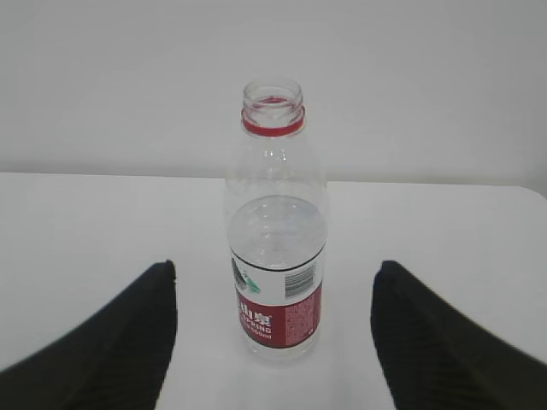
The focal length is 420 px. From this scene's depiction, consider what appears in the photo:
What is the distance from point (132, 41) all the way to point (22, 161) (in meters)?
0.235

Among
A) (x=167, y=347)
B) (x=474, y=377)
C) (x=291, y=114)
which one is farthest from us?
(x=291, y=114)

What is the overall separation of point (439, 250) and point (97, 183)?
38.9 cm

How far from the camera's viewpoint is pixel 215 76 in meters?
0.439

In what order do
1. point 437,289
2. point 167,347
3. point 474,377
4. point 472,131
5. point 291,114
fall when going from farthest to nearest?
1. point 472,131
2. point 437,289
3. point 291,114
4. point 167,347
5. point 474,377

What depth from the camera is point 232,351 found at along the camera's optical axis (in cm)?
33.5

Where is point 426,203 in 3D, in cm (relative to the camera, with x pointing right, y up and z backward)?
(16.6, -1.5, -46.3)

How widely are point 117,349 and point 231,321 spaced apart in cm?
28.9

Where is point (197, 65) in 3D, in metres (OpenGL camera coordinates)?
(-0.080, 0.128, -0.432)

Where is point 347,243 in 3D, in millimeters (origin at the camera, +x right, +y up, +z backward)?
(73, -53, -422)

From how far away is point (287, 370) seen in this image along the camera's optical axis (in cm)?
32.3

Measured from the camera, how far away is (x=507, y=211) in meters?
0.451

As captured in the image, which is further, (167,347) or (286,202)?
(286,202)

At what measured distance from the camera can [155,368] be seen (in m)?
0.097

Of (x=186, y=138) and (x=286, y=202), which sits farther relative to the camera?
(x=186, y=138)

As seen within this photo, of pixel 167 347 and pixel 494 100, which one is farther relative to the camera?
pixel 494 100

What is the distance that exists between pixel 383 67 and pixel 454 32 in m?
0.069

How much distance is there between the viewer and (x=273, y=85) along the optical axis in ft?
0.685

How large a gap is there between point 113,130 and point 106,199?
82 millimetres

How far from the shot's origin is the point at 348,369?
12.67 inches

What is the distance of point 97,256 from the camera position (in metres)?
0.414

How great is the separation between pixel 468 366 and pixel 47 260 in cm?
42.7

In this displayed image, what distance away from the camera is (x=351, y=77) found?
0.428 metres
